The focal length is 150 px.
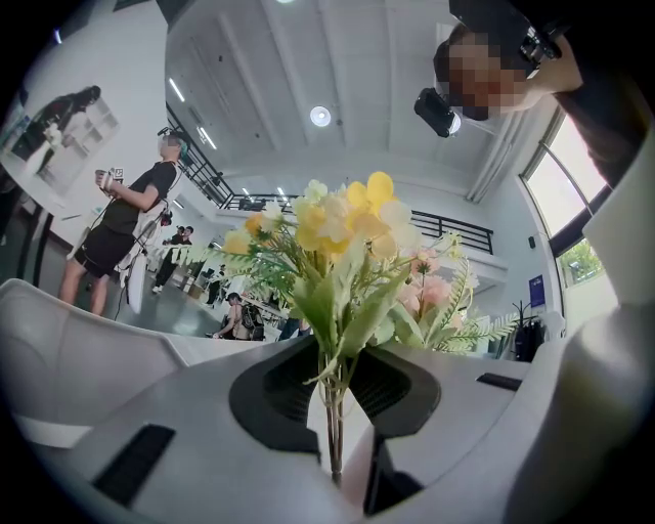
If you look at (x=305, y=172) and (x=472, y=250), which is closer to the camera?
(x=472, y=250)

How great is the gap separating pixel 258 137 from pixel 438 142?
19.173 feet

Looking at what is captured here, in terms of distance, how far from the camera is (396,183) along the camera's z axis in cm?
379.2

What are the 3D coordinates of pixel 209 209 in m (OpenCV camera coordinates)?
(-3.653, -1.548, 3.883)

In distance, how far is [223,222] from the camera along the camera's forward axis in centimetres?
393.0

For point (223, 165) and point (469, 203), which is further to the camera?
point (223, 165)

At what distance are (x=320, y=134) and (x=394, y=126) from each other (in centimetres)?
229.6

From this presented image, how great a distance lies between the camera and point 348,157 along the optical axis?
4.357 metres

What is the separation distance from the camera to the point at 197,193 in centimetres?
340.5

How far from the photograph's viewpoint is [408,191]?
3.630 meters

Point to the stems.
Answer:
(334,430)

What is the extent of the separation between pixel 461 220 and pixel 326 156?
436.0 cm

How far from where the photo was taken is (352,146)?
434.0cm

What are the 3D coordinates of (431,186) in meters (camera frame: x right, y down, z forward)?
(2.722, -1.973, 3.490)

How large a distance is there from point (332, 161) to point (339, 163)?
264 millimetres

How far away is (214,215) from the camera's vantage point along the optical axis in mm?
4093

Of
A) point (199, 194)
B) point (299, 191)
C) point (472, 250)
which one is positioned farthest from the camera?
point (299, 191)

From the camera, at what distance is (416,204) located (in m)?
3.468
